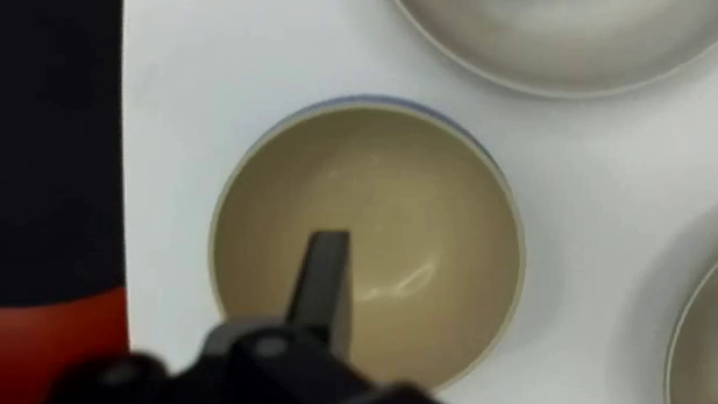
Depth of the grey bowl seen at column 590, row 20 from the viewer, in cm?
44.8 cm
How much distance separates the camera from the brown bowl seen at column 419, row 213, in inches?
18.3 in
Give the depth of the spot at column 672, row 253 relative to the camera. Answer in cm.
49.4 cm
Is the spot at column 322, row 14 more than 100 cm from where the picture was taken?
no
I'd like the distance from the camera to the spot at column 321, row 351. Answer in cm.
11.7 cm
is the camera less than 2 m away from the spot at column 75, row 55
yes
